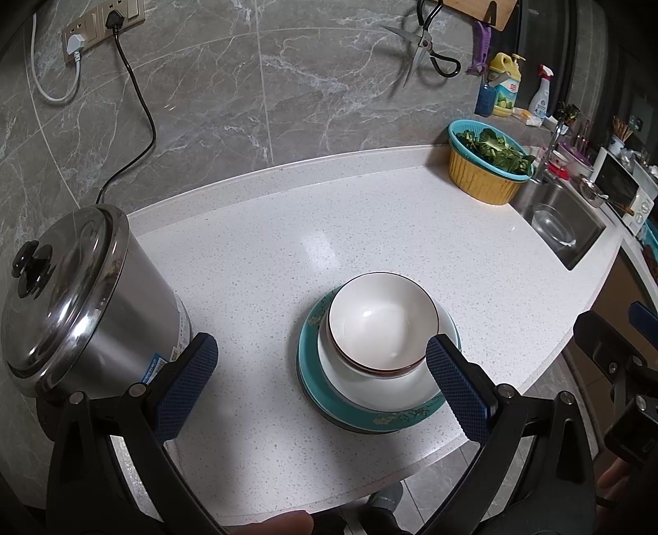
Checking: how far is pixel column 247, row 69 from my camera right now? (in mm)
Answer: 308 mm
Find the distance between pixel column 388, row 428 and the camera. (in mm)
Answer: 214 mm
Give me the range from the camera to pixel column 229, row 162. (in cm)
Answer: 42 cm
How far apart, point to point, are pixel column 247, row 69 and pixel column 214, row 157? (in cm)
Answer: 17 cm
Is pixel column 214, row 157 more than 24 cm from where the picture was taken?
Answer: yes
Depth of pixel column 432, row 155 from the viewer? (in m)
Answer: 0.59 m
